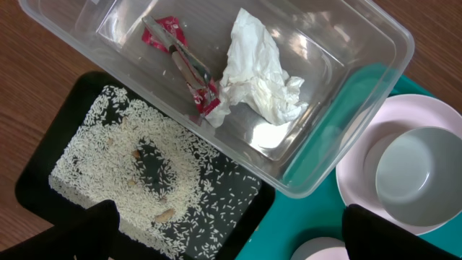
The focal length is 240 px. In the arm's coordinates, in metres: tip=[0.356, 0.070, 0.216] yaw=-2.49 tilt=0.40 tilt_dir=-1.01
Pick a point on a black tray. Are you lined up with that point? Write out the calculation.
Black tray: at (43, 180)
Spot straight below the gripper: (225, 159)
Error right in the image ≈ -0.243 m
Error up in the image ≈ -0.048 m
Image right, in the arm's axes = (cos(yaw), sin(yaw)) = (cos(-2.49), sin(-2.49)) = (-0.795, -0.606)
Image up, in the arm's axes = (-sin(yaw), cos(yaw)) = (0.606, -0.795)
Move = error right × image right + error up × image up = -0.243 × (-0.795, -0.606) + (-0.048) × (0.606, -0.795) = (0.164, 0.185) m
Goal = tip + move = (0.356, 0.070) + (0.164, 0.185) = (0.520, 0.255) m
Distance to move = √(0.164² + 0.185²) = 0.247 m
Lined up (within 0.02 m)? 0.247 ≥ 0.02, so no
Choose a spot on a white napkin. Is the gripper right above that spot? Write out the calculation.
White napkin: at (260, 79)
Spot straight below the gripper: (225, 159)
Error right in the image ≈ 0.038 m
Error up in the image ≈ 0.081 m
Image right, in the arm's axes = (cos(yaw), sin(yaw)) = (cos(-2.49), sin(-2.49)) = (-0.795, -0.606)
Image up, in the arm's axes = (-sin(yaw), cos(yaw)) = (0.606, -0.795)
Move = error right × image right + error up × image up = 0.038 × (-0.795, -0.606) + 0.081 × (0.606, -0.795) = (0.019, -0.087) m
Goal = tip + move = (0.356, 0.070) + (0.019, -0.087) = (0.375, -0.017) m
Distance to move = √(0.019² + (-0.087)²) = 0.089 m
Lined up (within 0.02 m)? 0.089 ≥ 0.02, so no
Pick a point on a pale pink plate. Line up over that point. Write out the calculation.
Pale pink plate: at (361, 170)
Spot straight below the gripper: (225, 159)
Error right in the image ≈ 0.181 m
Error up in the image ≈ -0.028 m
Image right, in the arm's axes = (cos(yaw), sin(yaw)) = (cos(-2.49), sin(-2.49)) = (-0.795, -0.606)
Image up, in the arm's axes = (-sin(yaw), cos(yaw)) = (0.606, -0.795)
Move = error right × image right + error up × image up = 0.181 × (-0.795, -0.606) + (-0.028) × (0.606, -0.795) = (-0.161, -0.087) m
Goal = tip + move = (0.356, 0.070) + (-0.161, -0.087) = (0.195, -0.017) m
Distance to move = √((-0.161)² + (-0.087)²) = 0.183 m
Lined up before the move (within 0.02 m)? 0.183 ≥ 0.02, so no
